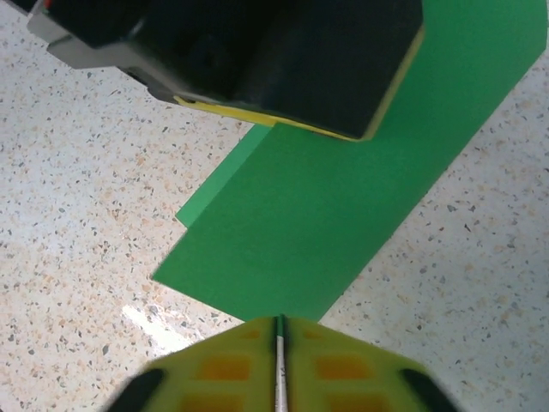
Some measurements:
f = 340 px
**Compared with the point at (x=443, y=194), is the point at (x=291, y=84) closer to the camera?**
yep

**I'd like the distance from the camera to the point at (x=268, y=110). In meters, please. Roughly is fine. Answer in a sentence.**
The point at (x=268, y=110) is at a depth of 0.06 m.

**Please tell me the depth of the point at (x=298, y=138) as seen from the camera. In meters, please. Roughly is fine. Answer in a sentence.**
The distance between the lens and the point at (x=298, y=138) is 0.10 m.

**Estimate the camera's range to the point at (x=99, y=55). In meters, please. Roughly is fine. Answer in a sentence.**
By my estimate, the point at (x=99, y=55) is 0.07 m from the camera.

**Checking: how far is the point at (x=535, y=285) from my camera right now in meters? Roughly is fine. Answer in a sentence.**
The camera sees the point at (x=535, y=285) at a depth of 0.16 m.

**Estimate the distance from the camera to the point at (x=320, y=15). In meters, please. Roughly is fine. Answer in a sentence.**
From where the picture was taken, the point at (x=320, y=15) is about 0.06 m away.

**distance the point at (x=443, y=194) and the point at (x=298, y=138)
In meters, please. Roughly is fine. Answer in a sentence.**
The estimated distance from the point at (x=298, y=138) to the point at (x=443, y=194) is 0.10 m.

